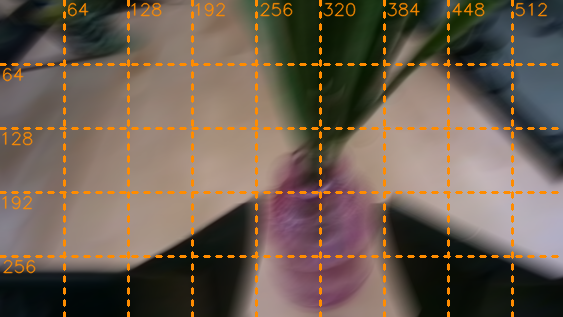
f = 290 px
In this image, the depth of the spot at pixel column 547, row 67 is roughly 153 cm.
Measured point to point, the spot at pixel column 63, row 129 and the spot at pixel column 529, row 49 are 223 cm apart.
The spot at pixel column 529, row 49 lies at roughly 165 cm from the camera.
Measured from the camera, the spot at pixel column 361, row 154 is 30 cm away.
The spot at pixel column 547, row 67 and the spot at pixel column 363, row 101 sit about 207 cm from each other.
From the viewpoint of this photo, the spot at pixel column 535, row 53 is 162 cm away.
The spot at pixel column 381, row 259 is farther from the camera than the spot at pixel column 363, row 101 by 14 cm.
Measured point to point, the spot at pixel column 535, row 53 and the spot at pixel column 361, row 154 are 199 cm apart.
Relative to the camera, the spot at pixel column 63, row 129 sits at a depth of 39 cm.
